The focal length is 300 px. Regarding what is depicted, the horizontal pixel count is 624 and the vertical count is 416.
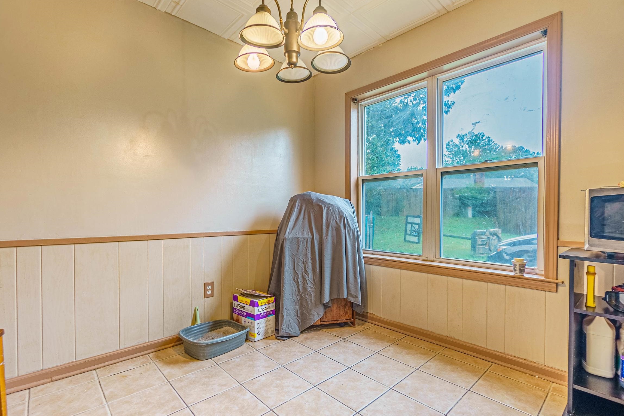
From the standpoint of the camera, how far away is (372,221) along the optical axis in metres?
3.11

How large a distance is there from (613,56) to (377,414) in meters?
2.41

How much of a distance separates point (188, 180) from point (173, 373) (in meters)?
1.45

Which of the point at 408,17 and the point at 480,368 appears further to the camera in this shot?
the point at 408,17

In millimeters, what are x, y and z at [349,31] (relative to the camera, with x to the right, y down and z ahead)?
(331, -1553, 2693)

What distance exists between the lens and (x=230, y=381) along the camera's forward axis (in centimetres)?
187

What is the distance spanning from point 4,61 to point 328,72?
6.34 ft

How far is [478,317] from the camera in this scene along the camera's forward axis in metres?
2.24

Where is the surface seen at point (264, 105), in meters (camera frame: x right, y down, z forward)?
(-0.48, -1.03, 3.06)

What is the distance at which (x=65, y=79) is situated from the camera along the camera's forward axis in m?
1.98

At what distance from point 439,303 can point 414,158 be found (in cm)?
127

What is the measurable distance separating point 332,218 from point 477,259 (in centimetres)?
120

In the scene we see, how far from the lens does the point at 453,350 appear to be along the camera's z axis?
2336 millimetres

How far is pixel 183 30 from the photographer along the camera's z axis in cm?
254

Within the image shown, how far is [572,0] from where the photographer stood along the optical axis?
1.91m

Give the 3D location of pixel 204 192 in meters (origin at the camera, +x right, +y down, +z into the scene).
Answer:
(-0.93, -0.13, 2.61)

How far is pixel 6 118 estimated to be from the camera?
179cm

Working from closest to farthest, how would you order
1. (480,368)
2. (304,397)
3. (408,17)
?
(304,397)
(480,368)
(408,17)

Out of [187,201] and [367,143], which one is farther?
[367,143]

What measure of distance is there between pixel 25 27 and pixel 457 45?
9.71ft

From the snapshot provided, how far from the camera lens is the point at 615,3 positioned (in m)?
1.77

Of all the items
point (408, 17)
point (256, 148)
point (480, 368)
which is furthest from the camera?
point (256, 148)

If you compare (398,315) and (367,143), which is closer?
(398,315)
